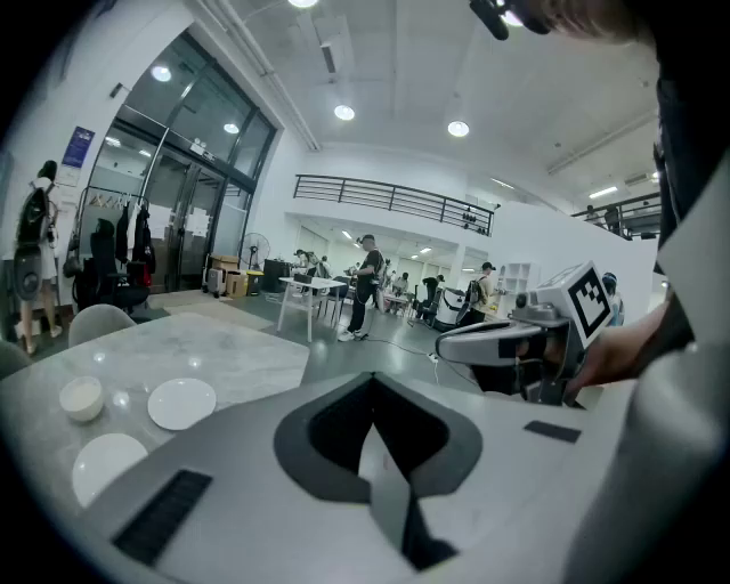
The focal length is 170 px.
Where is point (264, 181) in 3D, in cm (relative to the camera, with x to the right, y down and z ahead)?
(-272.4, -278.2, 359.8)

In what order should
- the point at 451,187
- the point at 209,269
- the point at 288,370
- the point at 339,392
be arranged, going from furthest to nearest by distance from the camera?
the point at 451,187, the point at 209,269, the point at 288,370, the point at 339,392

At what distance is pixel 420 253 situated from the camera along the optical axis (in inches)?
197.86

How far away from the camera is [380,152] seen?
4.18 metres

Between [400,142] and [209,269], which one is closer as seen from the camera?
[209,269]

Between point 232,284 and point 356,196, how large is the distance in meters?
3.81

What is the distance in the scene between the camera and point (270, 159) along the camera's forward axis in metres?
3.54

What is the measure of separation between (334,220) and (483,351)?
526.9cm

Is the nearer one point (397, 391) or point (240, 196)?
point (397, 391)

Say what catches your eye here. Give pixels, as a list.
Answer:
- small dish [81, 396]
- plates [110, 464]

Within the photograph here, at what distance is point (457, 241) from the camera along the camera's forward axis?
14.178 ft

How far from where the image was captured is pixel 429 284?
14.696ft

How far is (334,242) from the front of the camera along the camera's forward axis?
549.5 centimetres

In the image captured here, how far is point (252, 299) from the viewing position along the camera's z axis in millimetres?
3244

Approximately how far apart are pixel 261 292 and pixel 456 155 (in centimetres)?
605.2

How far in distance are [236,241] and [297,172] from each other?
2870mm

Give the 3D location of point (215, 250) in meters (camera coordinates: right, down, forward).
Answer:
(-3.416, -0.870, 2.996)

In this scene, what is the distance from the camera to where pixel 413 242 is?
4.96m
